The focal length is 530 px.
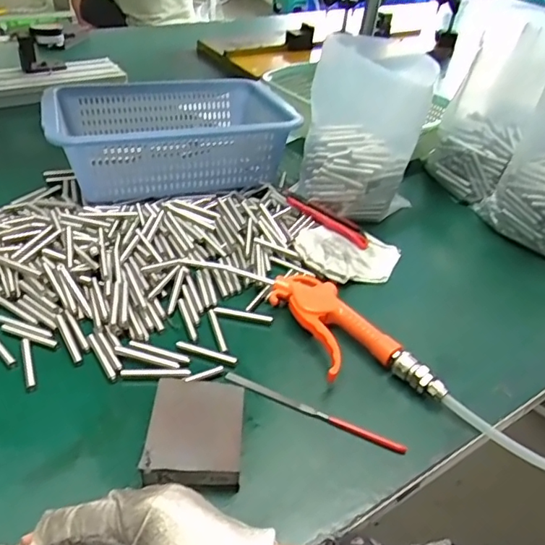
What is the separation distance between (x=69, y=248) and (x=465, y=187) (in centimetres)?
52.7

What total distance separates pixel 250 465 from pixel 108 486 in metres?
0.103

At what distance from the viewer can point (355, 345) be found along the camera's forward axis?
503mm

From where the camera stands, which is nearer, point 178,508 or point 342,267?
point 178,508

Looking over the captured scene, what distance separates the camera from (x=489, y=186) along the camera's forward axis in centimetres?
73.0

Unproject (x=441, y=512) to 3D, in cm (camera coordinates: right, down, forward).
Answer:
(41.6, 59.1, 130.3)

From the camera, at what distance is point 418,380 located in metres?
0.462

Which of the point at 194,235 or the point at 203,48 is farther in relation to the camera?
the point at 203,48

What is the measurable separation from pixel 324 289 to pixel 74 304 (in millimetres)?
246

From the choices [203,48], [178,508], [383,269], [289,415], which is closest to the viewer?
[178,508]

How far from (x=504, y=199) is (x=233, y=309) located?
1.260 feet

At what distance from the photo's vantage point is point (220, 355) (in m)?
0.477

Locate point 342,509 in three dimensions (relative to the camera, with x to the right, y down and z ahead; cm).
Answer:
(5.0, 16.8, 37.6)

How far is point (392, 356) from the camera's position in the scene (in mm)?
484

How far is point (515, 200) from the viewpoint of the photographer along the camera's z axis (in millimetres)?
655

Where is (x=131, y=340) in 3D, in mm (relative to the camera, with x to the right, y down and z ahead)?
(-129, 62, 486)

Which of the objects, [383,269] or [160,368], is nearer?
[160,368]

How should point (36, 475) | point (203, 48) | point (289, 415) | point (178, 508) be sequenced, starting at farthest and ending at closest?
1. point (203, 48)
2. point (289, 415)
3. point (36, 475)
4. point (178, 508)

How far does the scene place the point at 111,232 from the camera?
1.911 ft

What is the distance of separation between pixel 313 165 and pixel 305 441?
0.360 metres

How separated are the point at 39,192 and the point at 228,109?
0.308 metres

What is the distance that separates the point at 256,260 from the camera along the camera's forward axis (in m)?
0.588

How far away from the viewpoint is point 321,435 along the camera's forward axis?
0.422 metres
